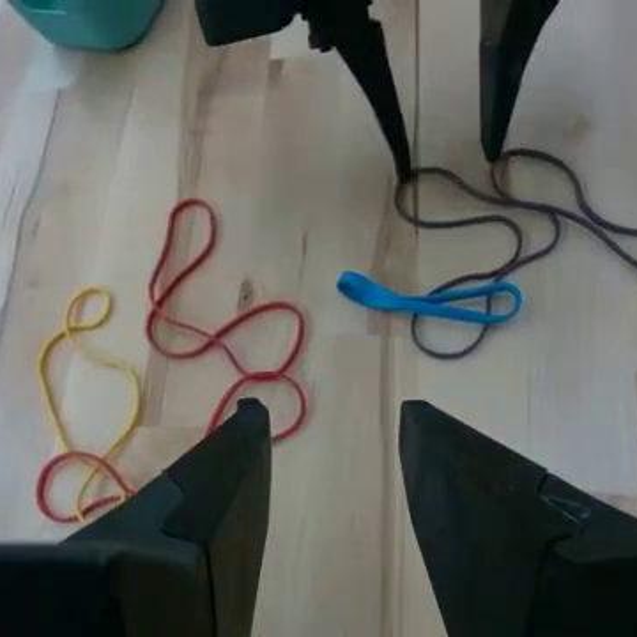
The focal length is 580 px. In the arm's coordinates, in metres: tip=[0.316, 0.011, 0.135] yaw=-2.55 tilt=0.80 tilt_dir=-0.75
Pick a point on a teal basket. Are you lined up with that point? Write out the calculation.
Teal basket: pixel (115, 32)
Going straight down, the gripper lands at: (389, 509)
Offset right in the picture ≈ -0.147 m
Offset up in the picture ≈ 0.287 m
Picture right, in the arm's axes = (cos(yaw), sin(yaw)) = (cos(-2.55), sin(-2.55)) = (-0.830, -0.558)
Picture up, in the arm's axes = (-sin(yaw), cos(yaw)) = (0.558, -0.830)
Move = offset right × picture right + offset up × picture up = -0.147 × (-0.830, -0.558) + 0.287 × (0.558, -0.830) = (0.282, -0.156) m
Target = tip + move = (0.316, 0.011) + (0.282, -0.156) = (0.598, -0.145) m
Length of the move = √(0.282² + (-0.156)²) = 0.322 m
Lined up (within 0.02 m)? 0.322 ≥ 0.02, so no
